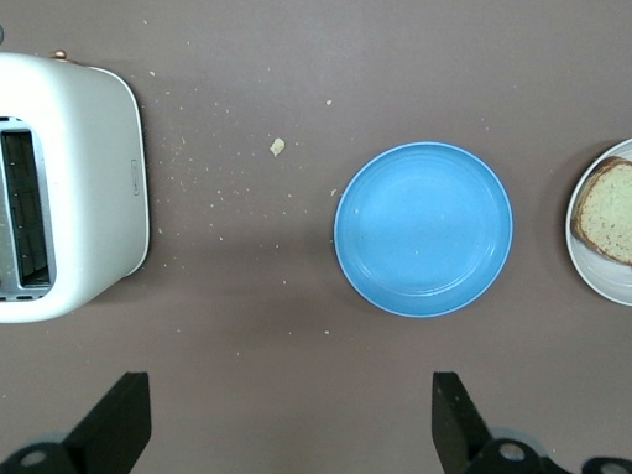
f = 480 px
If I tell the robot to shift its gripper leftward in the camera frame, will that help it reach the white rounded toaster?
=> yes
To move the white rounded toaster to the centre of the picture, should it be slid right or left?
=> right
